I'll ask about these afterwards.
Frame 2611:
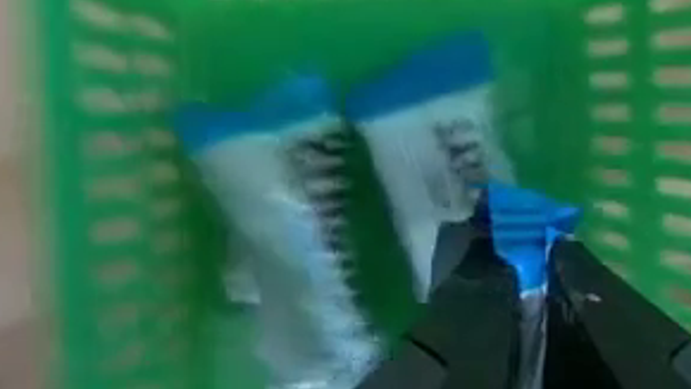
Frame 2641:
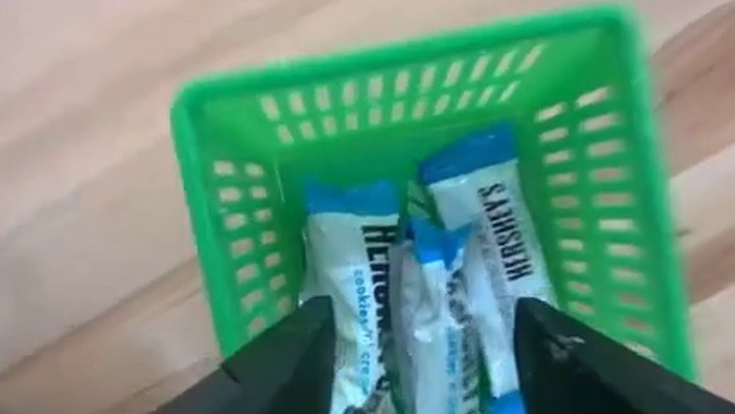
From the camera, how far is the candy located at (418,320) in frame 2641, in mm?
164 millimeters.
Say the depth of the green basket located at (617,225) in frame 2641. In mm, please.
156 millimeters.
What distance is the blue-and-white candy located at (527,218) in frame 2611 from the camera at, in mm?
105 millimeters.
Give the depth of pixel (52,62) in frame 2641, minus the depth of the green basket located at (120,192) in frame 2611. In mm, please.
51 millimeters.
